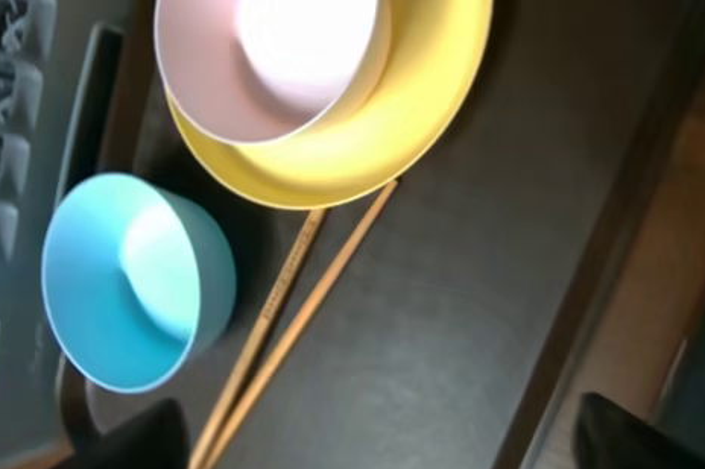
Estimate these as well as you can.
Calculate the gripper-frame translation, excluding approach, that aligns the gripper with the round yellow plate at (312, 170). Use mm. Return JSON. Count left and up as positive.
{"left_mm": 32, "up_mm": 5}

Distance, please: fingertips to the light blue bowl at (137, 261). Use mm. Return JSON.
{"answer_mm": 270}

if the hand moves 280 millimeters straight ahead, does it still fall short of the round yellow plate
Return JSON.
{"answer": false}

